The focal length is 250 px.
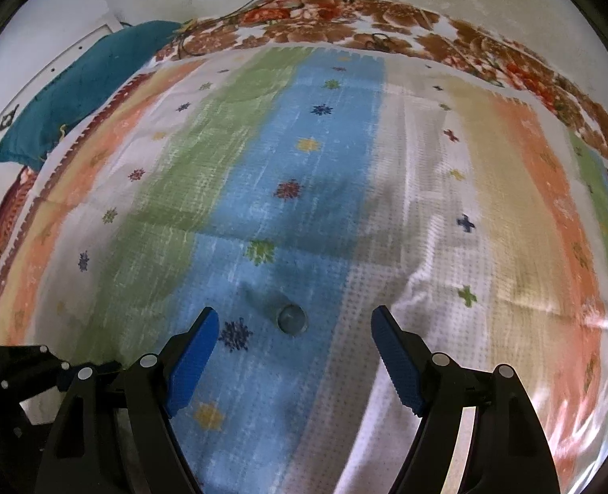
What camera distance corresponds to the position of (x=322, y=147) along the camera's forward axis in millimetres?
208

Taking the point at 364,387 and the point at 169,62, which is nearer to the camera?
the point at 364,387

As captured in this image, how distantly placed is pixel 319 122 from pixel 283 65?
17.6 centimetres

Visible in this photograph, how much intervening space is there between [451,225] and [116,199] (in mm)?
321

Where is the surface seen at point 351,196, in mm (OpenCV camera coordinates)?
(36, -38, 179)

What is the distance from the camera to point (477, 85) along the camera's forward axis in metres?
0.277

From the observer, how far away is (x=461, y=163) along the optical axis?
18.8 cm

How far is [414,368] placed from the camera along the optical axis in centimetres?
7.0

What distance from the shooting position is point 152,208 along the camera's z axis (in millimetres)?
198

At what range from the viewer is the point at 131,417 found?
42 millimetres

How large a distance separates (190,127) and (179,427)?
29.8 centimetres

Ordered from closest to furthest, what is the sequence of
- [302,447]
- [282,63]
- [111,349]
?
[302,447] < [111,349] < [282,63]

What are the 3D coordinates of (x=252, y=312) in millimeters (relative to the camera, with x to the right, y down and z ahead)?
(-32, 41, 148)

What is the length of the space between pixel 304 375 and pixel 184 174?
0.205 metres

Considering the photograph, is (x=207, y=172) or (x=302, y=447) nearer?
(x=302, y=447)

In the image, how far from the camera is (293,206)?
181mm

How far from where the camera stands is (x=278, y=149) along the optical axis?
0.697ft
